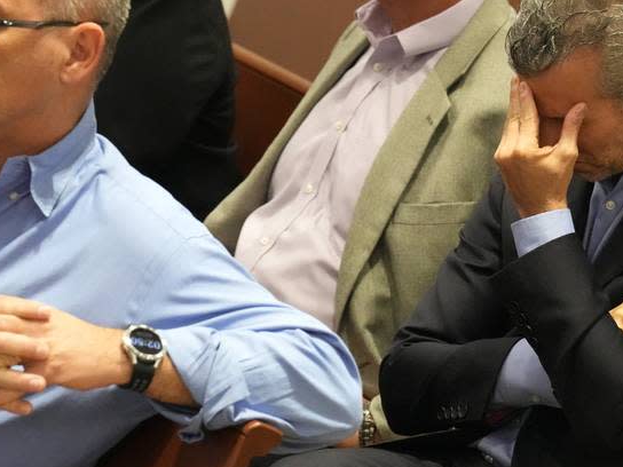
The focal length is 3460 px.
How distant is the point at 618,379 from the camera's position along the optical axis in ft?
12.8

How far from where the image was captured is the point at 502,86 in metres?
5.13

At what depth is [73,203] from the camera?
3.99 metres

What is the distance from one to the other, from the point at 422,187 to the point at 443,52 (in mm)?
344

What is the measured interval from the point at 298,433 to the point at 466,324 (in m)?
0.73

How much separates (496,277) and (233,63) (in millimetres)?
1628

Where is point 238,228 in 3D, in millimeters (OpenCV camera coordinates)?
(-119, -8, 5667)

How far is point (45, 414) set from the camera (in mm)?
3761

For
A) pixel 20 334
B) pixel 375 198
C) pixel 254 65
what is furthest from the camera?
pixel 254 65

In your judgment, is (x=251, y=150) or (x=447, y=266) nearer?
(x=447, y=266)

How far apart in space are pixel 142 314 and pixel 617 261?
0.69 meters

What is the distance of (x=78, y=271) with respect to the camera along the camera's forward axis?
3894 mm

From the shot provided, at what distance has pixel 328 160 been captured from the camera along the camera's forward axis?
5382mm

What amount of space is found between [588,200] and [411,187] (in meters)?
0.65

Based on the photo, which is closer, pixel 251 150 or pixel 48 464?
pixel 48 464

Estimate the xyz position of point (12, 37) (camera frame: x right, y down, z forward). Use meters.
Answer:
(-0.34, -0.23, 3.96)

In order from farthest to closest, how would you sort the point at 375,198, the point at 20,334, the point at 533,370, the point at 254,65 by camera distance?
the point at 254,65
the point at 375,198
the point at 533,370
the point at 20,334

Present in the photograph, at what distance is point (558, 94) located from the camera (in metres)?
4.20

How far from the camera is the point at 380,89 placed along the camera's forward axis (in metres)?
5.44

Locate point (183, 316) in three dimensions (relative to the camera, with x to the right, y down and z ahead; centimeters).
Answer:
(-14, 9, 386)

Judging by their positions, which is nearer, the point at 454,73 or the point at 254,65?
the point at 454,73

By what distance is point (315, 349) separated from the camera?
12.6 ft

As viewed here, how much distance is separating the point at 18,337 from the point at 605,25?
945 mm
